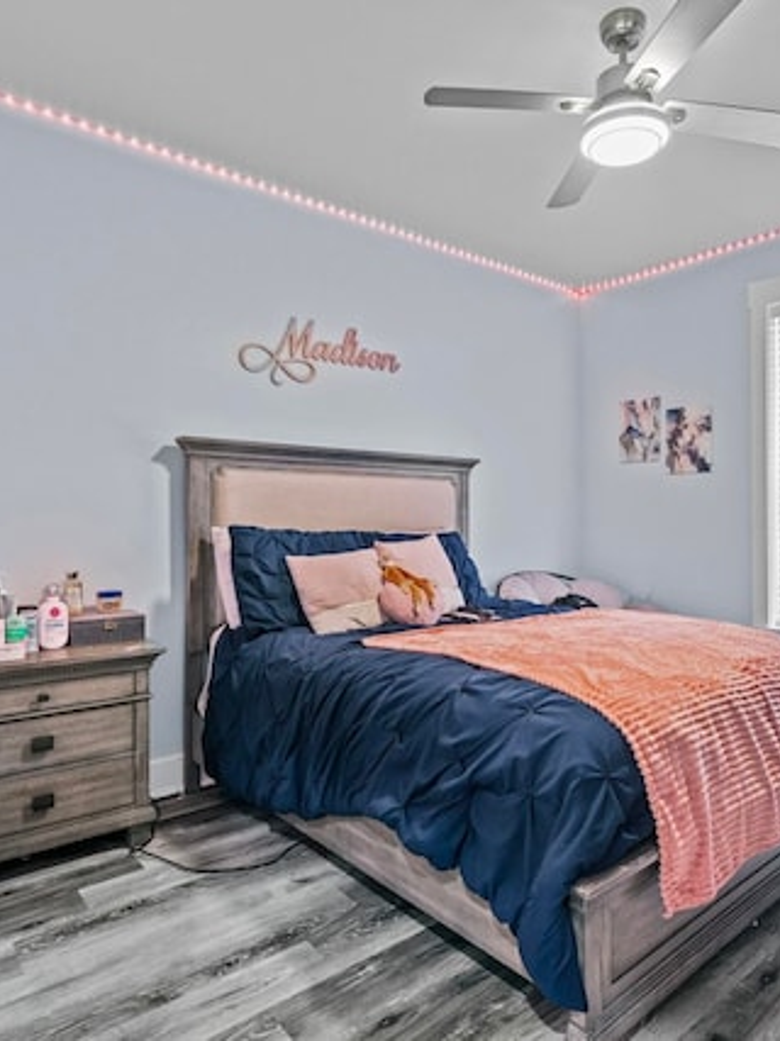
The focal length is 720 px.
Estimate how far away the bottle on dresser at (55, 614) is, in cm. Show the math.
Opposite edges: (53, 585), (53, 651)
Real span ≈ 22.7 cm
Apparent span = 651 - 585 = 66 px
Distance from the camera = focal length * real span / apparent span = 720 * 22.7 / 66 = 247.6 cm
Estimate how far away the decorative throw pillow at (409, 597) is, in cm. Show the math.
Opposite edges: (396, 563), (396, 622)
Real span ≈ 25.4 cm
Apparent span = 622 - 563 = 59 px
Distance from the camera = focal length * real span / apparent span = 720 * 25.4 / 59 = 310.0 cm
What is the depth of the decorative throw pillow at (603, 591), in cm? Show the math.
Opposite edges: (571, 583), (628, 603)
Real span ≈ 37.6 cm
Apparent span = sqrt((628 - 571)^2 + (603 - 583)^2) = 60 px
Distance from the camera = focal length * real span / apparent span = 720 * 37.6 / 60 = 451.2 cm
